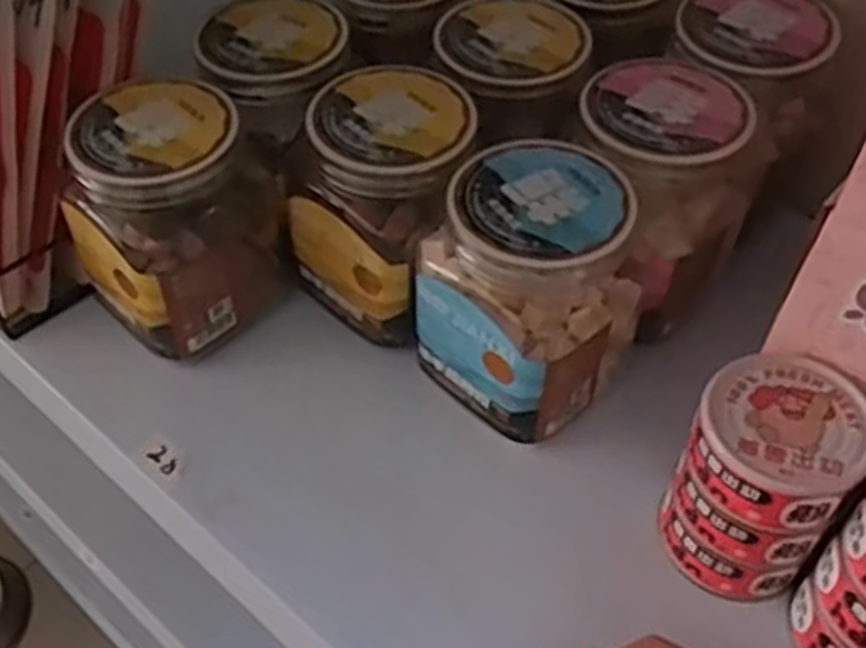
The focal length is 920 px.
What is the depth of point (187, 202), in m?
0.437
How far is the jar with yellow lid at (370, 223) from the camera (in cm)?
48.1
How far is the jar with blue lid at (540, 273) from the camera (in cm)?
43.8
